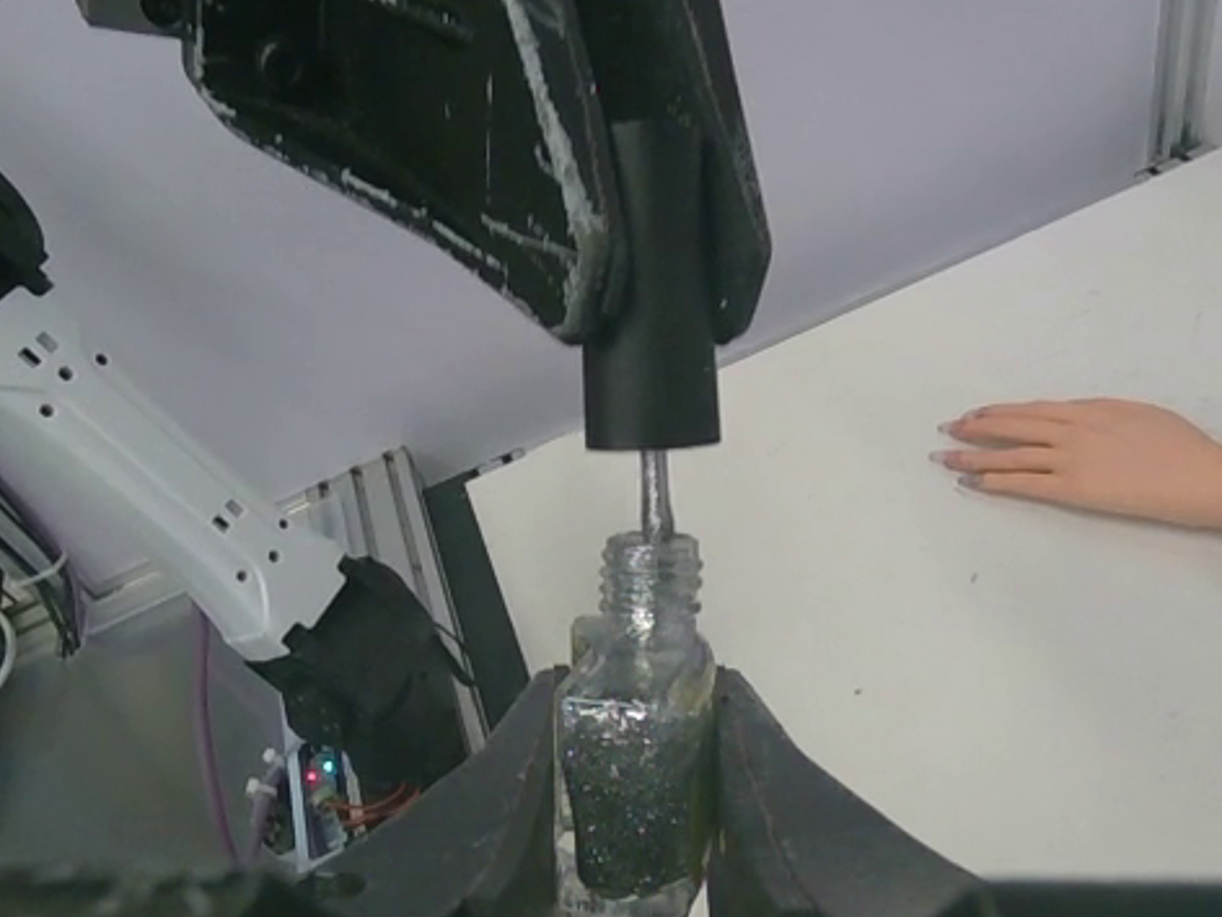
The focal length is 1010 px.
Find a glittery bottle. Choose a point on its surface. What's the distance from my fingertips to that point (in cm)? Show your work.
Where the fingertips would meet: pixel (640, 694), depth ≈ 14.9 cm
Glittery bottle: pixel (633, 703), depth ≈ 11.0 cm
Forward = object depth − fingertip depth = 11.0 − 14.9 = -3.9 cm
Right of the fingertips ≈ 0.0 cm
Down from the fingertips ≈ -0.4 cm
Total distance = √(forward² + right² + down²) = √((-3.9)² + 0.0² + (-0.4)²) = 3.9 cm
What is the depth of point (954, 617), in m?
0.59
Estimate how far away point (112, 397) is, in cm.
44.1
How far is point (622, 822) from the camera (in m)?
0.11
